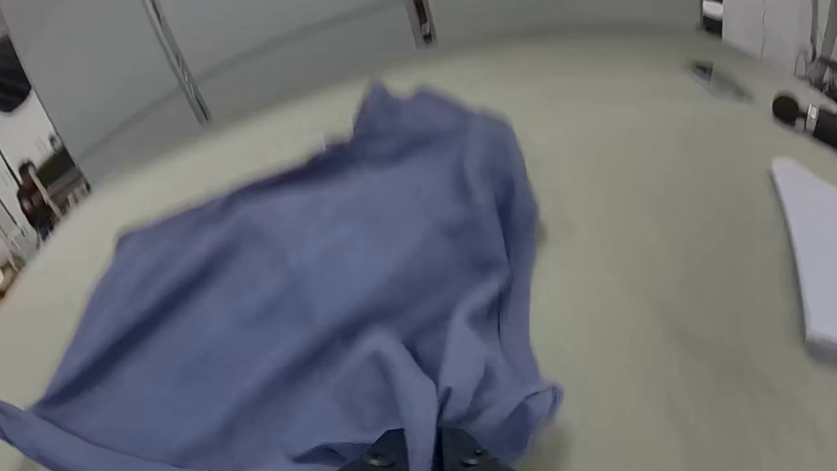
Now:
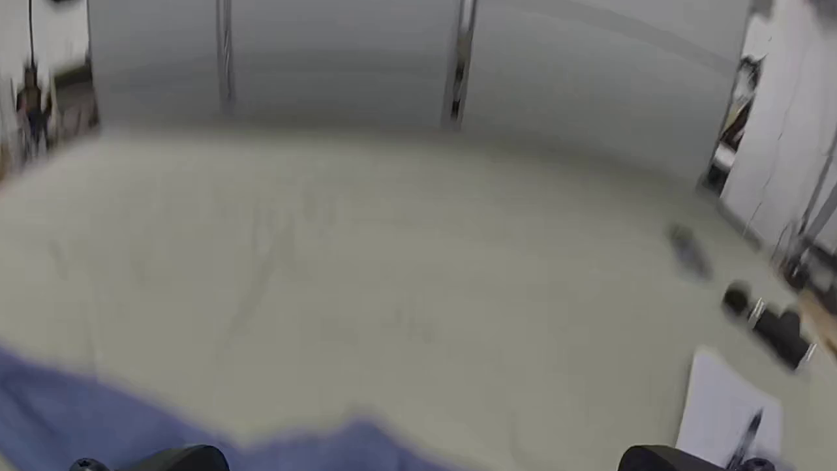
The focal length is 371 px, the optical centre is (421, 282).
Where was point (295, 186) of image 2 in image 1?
[285, 148]
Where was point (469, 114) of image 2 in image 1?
[442, 35]
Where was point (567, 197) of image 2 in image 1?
[571, 62]
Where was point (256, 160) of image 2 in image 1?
[241, 145]
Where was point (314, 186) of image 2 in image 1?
[304, 141]
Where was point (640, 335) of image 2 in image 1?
[708, 159]
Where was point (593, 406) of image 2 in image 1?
[692, 242]
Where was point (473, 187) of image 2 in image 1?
[469, 83]
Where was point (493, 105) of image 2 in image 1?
[464, 20]
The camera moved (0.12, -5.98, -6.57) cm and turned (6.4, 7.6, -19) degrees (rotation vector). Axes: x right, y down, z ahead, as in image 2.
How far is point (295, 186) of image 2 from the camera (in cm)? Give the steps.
Same point in image 1: (285, 148)
Lens distortion: too large to triangulate
Depth by eye ≈ 61.0 cm
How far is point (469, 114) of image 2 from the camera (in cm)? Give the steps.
Same point in image 1: (442, 35)
Lens distortion: too large to triangulate
Depth by eye ≈ 138.5 cm
